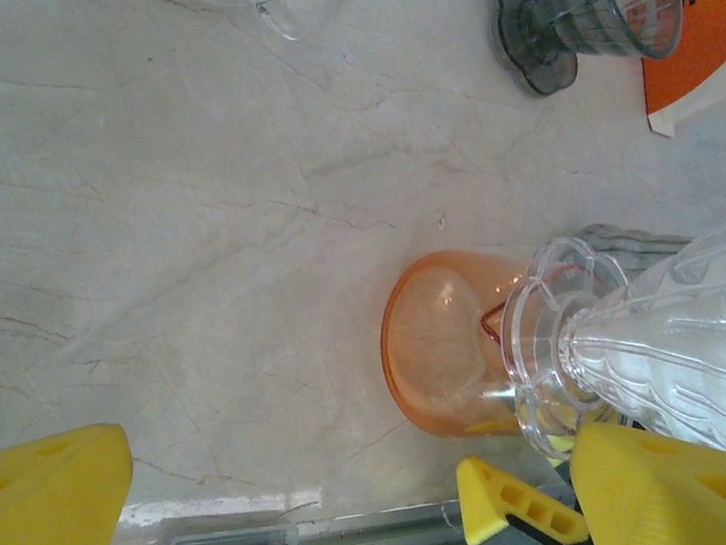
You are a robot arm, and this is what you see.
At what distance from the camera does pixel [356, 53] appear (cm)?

26.3 centimetres

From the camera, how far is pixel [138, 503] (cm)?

18.3 centimetres

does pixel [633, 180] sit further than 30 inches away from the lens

No

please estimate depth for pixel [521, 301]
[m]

0.187 metres

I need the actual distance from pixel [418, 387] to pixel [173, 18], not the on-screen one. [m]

0.221 metres

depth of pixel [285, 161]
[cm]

23.2 centimetres

